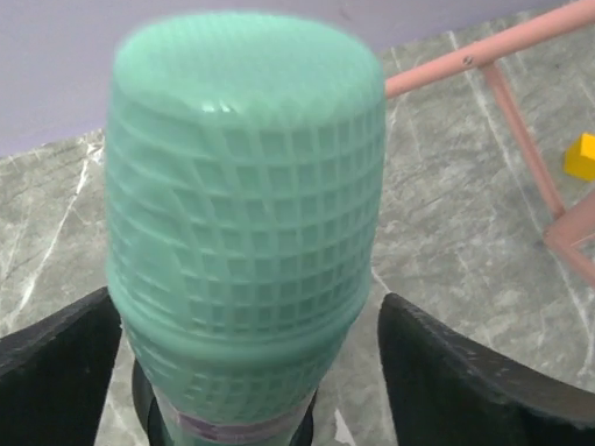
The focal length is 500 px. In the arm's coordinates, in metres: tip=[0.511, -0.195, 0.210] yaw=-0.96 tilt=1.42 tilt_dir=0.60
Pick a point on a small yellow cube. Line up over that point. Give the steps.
Small yellow cube: pixel (592, 150)
Spot straight below the gripper: (249, 300)
Gap right in the image ≈ 0.278 m
Gap up in the image ≈ 0.213 m
Image right, in the arm's axes = (cos(yaw), sin(yaw)) = (cos(-0.96), sin(-0.96)) = (0.574, -0.819)
Image up, in the arm's axes = (-sin(yaw), cos(yaw)) = (0.819, 0.574)
Move = gap right × image right + gap up × image up = 0.278 × (0.574, -0.819) + 0.213 × (0.819, 0.574) = (0.334, -0.105) m
Target = tip + move = (0.511, -0.195) + (0.334, -0.105) = (0.845, -0.300) m
Length of the move = √(0.334² + (-0.105)²) = 0.350 m
Lined up to begin with (within 0.02 m)? 0.350 ≥ 0.02, so no
